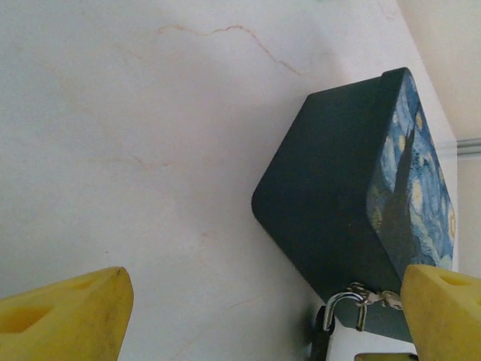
side shift to align with the dark blue tin box located at x=335, y=187 (inches; use signs: + is right): +1.4
forward end effector travel left to the dark blue tin box located at x=335, y=187 (inches): 2.9
